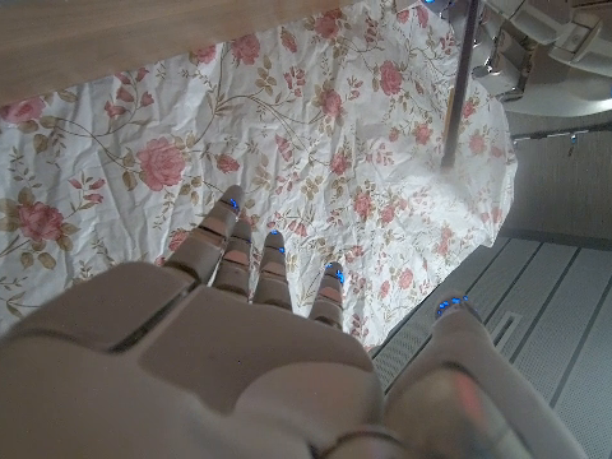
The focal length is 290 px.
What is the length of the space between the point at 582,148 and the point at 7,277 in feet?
8.03

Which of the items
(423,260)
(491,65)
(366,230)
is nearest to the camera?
(491,65)

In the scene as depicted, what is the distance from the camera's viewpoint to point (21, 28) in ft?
0.84

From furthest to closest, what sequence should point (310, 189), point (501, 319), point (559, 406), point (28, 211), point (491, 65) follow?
point (501, 319) → point (559, 406) → point (310, 189) → point (28, 211) → point (491, 65)

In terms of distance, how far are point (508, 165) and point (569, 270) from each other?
1184mm

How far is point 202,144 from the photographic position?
0.55m

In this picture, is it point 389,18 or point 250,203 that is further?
point 389,18

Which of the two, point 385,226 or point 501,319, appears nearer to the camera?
point 385,226

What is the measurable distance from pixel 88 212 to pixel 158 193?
0.11 meters

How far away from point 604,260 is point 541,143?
74.8 centimetres

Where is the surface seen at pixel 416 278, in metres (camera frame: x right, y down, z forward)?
(0.360, 0.149, 0.925)

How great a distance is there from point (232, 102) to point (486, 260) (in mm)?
2211

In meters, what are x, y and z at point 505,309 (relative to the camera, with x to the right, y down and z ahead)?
(1.214, 0.450, 1.718)

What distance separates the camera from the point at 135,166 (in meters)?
0.49

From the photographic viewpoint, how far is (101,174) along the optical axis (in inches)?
18.54

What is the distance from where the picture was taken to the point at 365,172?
0.73 meters

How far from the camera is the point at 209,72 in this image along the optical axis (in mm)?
542

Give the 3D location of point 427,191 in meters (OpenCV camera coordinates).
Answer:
(0.367, -0.104, 0.864)

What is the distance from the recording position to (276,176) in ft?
2.05

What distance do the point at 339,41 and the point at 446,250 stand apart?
713mm

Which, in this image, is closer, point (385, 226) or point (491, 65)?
point (491, 65)

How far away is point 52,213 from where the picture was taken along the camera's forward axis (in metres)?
0.44

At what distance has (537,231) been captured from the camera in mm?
2077
